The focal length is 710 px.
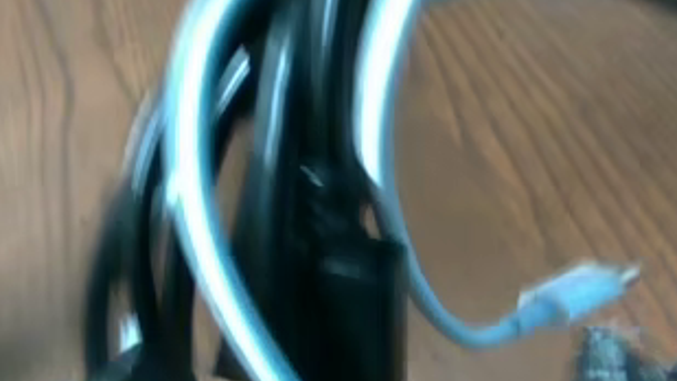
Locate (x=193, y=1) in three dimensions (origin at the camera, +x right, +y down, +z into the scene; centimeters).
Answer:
(-12.2, -16.1, 59.8)

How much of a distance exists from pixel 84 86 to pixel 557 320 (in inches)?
16.52

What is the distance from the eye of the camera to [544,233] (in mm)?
374

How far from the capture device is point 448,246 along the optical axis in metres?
0.389

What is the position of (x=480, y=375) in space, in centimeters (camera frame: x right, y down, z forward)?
(6.9, 8.9, 34.5)

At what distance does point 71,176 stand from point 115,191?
0.159 feet

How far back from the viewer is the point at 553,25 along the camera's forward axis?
0.451 m

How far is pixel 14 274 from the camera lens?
1.605 feet

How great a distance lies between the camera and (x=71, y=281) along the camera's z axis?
468mm

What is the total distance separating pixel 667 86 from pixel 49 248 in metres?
0.408

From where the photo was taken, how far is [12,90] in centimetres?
61.2

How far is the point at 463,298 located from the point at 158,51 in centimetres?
33.9

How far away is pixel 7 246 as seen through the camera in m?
0.507

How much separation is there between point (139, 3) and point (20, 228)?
22.9 centimetres

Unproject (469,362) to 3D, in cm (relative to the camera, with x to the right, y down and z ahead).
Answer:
(6.4, 8.4, 35.0)

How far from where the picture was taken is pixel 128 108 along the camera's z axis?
54.7 centimetres

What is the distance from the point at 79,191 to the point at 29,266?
6.2cm

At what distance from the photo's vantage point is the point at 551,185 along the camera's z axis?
1.274 feet
